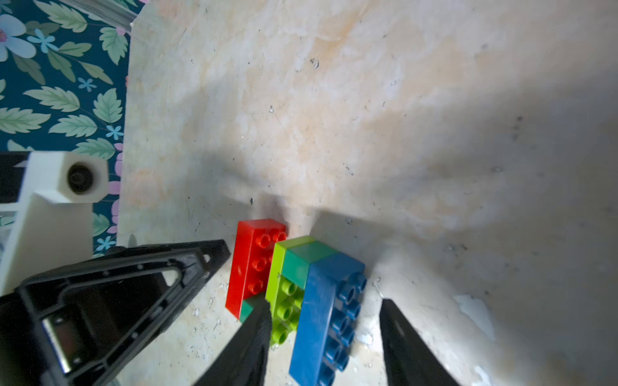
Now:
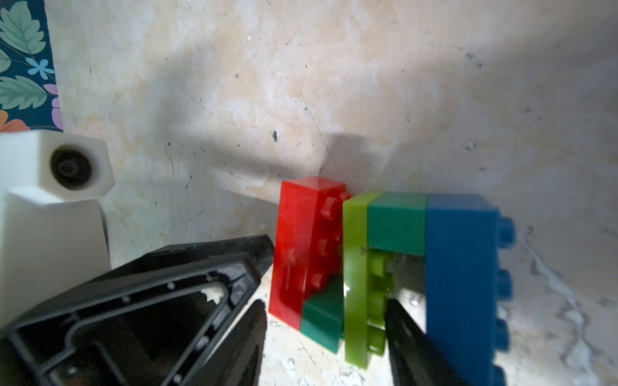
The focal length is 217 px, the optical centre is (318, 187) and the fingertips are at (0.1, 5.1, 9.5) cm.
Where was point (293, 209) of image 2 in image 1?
[242, 239]
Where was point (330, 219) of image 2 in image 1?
[262, 247]
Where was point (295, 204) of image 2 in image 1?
[243, 236]
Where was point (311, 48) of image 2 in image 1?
[273, 149]
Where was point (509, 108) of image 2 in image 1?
[366, 201]
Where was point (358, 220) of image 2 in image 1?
[279, 256]
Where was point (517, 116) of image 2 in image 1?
[369, 206]
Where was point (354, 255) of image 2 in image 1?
[273, 277]
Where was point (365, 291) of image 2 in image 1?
[275, 301]
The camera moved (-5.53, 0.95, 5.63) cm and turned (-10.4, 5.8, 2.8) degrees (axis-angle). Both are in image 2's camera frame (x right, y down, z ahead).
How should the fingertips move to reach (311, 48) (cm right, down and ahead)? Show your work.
In image 1: (273, 149)
Lens distortion: small
With the camera's turn undone = (273, 149) rotated by (10.4, -5.8, -2.8) degrees = (244, 108)
Parallax in x = 244 − 311 = -67 px
Pixels from centre = 244 − 318 = -74 px
Depth = (focal length × move right − pixels from centre × move ahead) / parallax = (217 × (-5.53) − (-74) × 5.63) / (-67) = (-1200.01 − (-416.62)) / (-67) = -783.39 / (-67) = 11.7 cm
Right of the camera ≈ -0.4 cm
Down from the camera ≈ -7.0 cm
Offset = (right, down, depth) − fingertips = (-0.4, -7.0, 11.7) − (0.1, 5.1, 9.5) = (-0.5, -12.1, 2.2) cm
Between the fingers? no
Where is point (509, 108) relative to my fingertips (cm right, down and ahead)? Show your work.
In image 1: (366, 201)
Lens distortion: small
With the camera's turn undone = (366, 201) rotated by (10.4, -5.8, -2.8) degrees = (343, 160)
Parallax in x = 343 − 509 = -166 px
Pixels from centre = 343 − 318 = 25 px
Depth = (focal length × move right − pixels from centre × move ahead) / parallax = (217 × (-5.53) − 25 × 5.63) / (-166) = (-1200.01 − 140.75) / (-166) = -1340.76 / (-166) = 8.1 cm
Right of the camera ≈ 7.1 cm
Down from the camera ≈ -2.7 cm
Offset = (right, down, depth) − fingertips = (7.1, -2.7, 8.1) − (0.1, 5.1, 9.5) = (7.0, -7.8, -1.4) cm
Between the fingers? no
